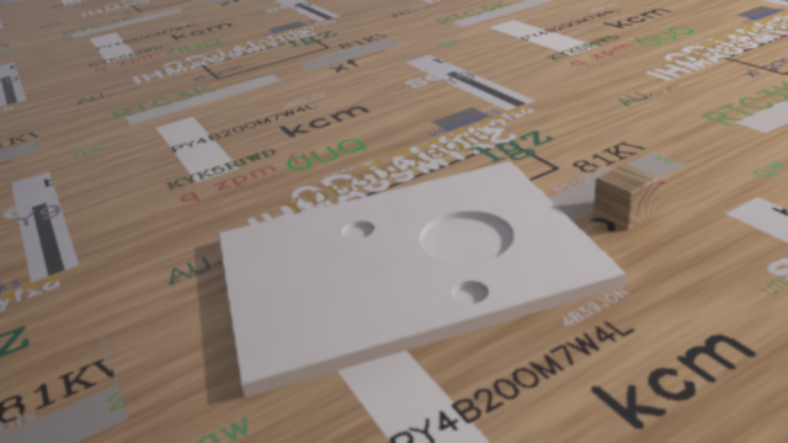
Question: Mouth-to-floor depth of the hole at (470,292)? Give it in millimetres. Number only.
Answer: 4

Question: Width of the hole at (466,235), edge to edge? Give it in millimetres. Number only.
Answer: 51

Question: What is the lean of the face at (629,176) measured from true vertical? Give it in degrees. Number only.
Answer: 90

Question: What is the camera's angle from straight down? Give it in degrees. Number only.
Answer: 58

